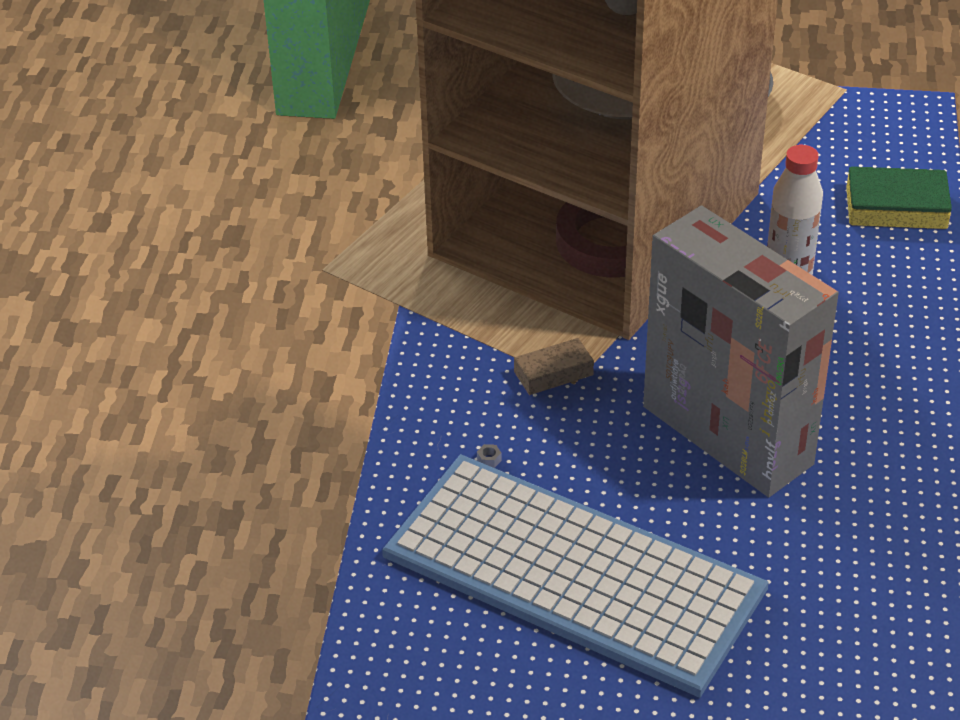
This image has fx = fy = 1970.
Give the depth of the box at (737, 348) relative to the camera. I'd say 1.66 m.
How much distance separates the camera from the keyboard at (579, 573)? I'd estimate 1.66 m.
Looking at this photo, what's the depth of the spot at (586, 295)? About 1.92 m from the camera.
Measure the straight-line distance from the spot at (395, 562) to the nut at (489, 451). ~0.15 m
With the spot at (785, 199) as zero, what's the depth of the spot at (259, 422)? 1.27 m.
How far from the camera would you say the nut at (489, 451) is? 1.78 m from the camera.
How far apart are the keyboard at (579, 573) and the spot at (444, 515) in real space, point to point? Somewhere around 0.13 m.
